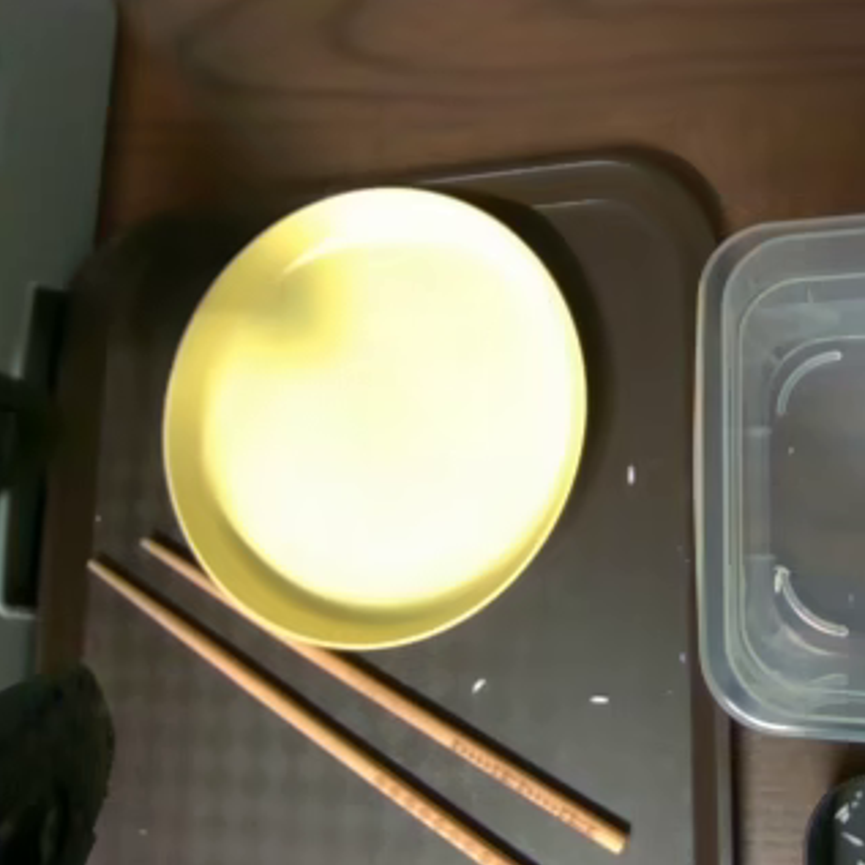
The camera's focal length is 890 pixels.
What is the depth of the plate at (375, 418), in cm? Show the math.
True size: about 18.7 cm
Opposite edges: (375, 189), (375, 645)
Size in pixels = 645 - 189 = 456 px
Depth = focal length * true size / size in pixels = 890 * 18.7 / 456 = 36.5 cm
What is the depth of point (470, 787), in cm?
33.9
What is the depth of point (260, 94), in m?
0.421
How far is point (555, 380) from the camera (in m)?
0.350
